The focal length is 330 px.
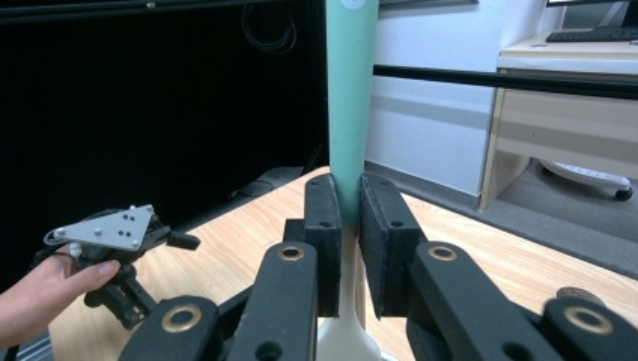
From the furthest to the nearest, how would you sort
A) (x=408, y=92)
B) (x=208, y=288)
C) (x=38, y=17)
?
(x=408, y=92), (x=38, y=17), (x=208, y=288)

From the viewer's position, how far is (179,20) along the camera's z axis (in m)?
1.23

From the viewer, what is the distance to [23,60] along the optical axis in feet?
3.15

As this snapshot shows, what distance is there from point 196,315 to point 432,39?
1.60 metres

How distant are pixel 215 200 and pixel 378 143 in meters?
0.94

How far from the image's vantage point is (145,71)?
1.20 meters

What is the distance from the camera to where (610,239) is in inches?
52.73

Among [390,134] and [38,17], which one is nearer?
[38,17]

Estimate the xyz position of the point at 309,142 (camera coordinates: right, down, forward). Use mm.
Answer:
(-54, -223, 1932)

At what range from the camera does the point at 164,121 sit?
4.321 feet

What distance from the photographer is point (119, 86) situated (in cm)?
115.9

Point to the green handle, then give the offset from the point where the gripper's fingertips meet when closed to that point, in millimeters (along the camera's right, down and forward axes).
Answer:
[351,97], offset (0, -28, -27)

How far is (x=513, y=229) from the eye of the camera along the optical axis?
145.4 centimetres

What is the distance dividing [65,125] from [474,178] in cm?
165.8

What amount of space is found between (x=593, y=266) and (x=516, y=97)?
1041mm

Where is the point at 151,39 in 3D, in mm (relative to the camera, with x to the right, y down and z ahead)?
(-606, -509, 1178)

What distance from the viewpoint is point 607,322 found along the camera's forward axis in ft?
0.17

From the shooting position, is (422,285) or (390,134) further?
(390,134)
